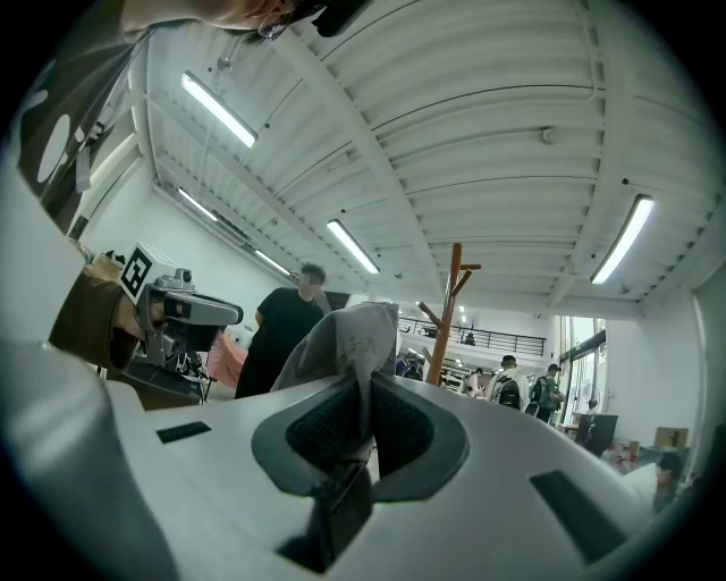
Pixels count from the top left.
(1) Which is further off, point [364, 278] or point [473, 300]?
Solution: Point [364, 278].
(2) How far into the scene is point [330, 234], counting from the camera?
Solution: 3.0 metres.
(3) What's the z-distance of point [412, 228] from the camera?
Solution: 1.9 metres.
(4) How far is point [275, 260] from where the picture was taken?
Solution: 4.4 metres.
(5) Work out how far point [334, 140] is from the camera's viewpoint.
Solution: 1.4 metres.
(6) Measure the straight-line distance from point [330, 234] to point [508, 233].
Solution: 2.7 metres.
